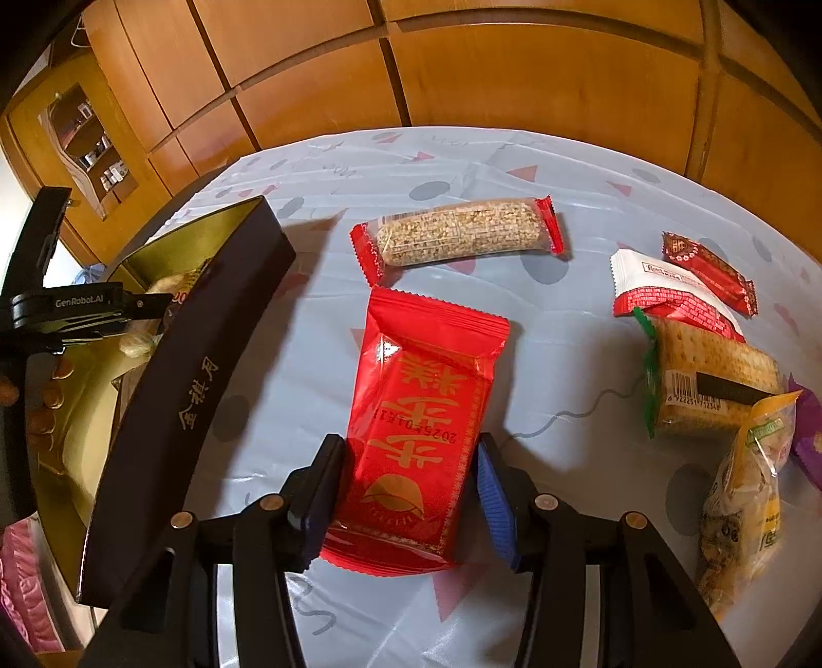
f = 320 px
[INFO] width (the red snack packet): 4.4 cm.
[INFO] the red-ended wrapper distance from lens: 15.5 cm.
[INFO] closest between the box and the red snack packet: The red snack packet.
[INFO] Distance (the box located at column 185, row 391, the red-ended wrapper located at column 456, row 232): 16.2 cm.
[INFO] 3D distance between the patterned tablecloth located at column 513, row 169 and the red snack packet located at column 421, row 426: 22.6 cm.
